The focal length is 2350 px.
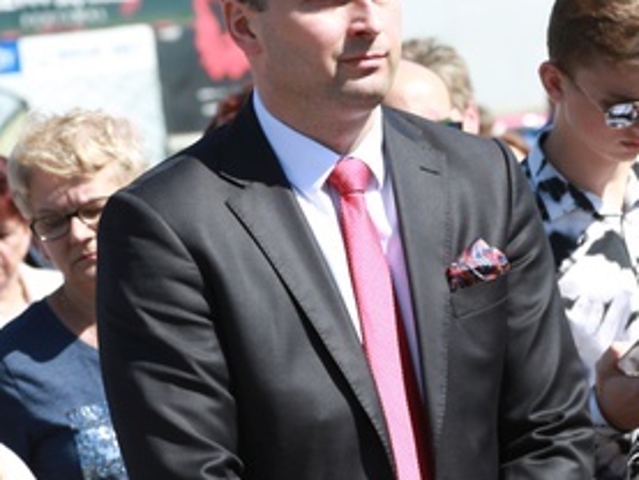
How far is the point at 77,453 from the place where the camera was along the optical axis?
522cm

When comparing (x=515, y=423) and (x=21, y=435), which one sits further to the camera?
(x=21, y=435)

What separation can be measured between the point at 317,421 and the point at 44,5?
19.9m

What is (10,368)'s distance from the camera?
5.29 m

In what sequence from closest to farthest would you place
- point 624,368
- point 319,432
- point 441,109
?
point 319,432 < point 624,368 < point 441,109

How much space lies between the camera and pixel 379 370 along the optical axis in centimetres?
394

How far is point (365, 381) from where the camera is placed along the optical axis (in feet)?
12.8

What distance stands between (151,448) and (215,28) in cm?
1875

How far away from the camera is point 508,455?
13.6 feet

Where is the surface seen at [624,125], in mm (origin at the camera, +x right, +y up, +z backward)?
(703, 264, -5409)

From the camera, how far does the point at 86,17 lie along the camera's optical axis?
23.4 metres

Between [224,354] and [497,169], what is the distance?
2.14 ft

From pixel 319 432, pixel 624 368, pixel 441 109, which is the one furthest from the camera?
pixel 441 109

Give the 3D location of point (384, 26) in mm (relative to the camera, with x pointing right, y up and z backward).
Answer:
(111, 365, -4009)

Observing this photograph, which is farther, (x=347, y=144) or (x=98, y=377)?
(x=98, y=377)

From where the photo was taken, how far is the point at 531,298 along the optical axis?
4.20 metres

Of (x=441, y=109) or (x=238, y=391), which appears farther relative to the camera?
(x=441, y=109)

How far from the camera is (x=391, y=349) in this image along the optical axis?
13.0ft

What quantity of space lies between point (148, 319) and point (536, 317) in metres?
0.72

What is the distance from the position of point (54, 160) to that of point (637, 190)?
4.56 ft

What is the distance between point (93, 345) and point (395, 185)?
1470mm

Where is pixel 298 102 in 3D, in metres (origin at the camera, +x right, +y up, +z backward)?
(-0.04, 0.24, -4.07)

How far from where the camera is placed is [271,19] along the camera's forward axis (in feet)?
13.2
